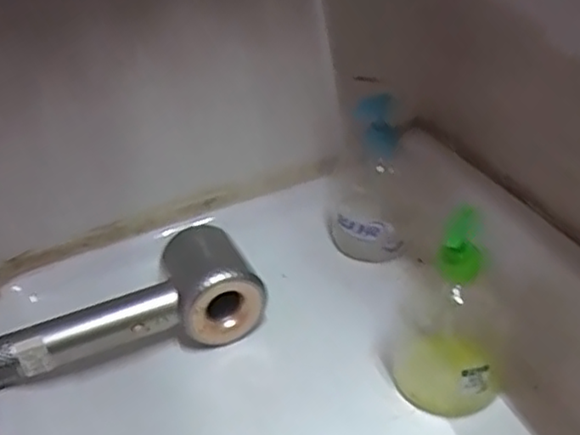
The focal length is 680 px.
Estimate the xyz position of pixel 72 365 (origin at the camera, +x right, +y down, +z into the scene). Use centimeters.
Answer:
(-18.1, 12.4, 56.7)

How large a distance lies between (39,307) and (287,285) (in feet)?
0.756

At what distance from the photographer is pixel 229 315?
0.579 m

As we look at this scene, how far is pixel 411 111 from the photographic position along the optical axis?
2.224 ft

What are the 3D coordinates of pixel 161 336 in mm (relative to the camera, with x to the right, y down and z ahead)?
(-111, 104, 591)

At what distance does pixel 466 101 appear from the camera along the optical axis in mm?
680

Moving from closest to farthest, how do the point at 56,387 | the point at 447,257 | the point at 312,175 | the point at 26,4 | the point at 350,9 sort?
1. the point at 447,257
2. the point at 26,4
3. the point at 56,387
4. the point at 350,9
5. the point at 312,175

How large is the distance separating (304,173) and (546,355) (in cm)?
31.0

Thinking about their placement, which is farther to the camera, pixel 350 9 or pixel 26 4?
pixel 350 9

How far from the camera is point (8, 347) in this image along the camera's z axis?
54.0 cm

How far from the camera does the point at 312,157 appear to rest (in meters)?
0.723

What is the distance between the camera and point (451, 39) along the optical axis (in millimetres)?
648

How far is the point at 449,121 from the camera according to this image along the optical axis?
2.266 feet

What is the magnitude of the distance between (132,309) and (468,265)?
279 millimetres

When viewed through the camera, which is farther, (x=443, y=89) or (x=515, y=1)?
(x=443, y=89)

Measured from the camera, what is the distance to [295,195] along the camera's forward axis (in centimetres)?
69.3

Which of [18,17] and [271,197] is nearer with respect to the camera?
[18,17]

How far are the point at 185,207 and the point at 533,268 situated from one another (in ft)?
1.114

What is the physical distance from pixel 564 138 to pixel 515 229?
0.435 feet

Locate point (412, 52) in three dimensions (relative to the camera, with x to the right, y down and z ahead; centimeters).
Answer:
(11.8, -16.0, 65.8)

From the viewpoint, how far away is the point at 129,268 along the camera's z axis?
65.9 cm

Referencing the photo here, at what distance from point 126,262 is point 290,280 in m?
0.161

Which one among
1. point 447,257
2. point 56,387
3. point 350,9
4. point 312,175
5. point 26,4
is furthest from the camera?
point 312,175
